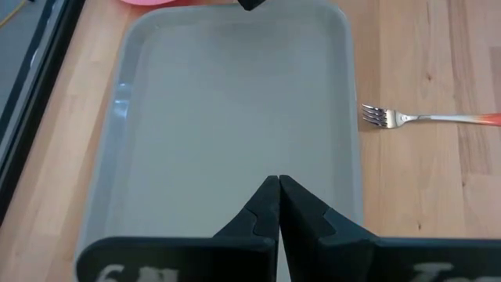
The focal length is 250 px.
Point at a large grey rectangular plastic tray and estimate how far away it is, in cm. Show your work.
Pixel: (232, 109)
Opposite edges: (102, 133), (356, 113)
Size in the image = √((356 − 102)² + (133 − 113)²) = 255 px
True size ≈ 36.9 cm
Distance = focal length × true size / size in the image = 250 × 36.9 / 255 = 36.2 cm
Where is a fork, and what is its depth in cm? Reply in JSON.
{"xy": [383, 117], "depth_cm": 33.8}
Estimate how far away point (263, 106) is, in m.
0.366
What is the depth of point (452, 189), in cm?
30.7
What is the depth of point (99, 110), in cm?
40.2
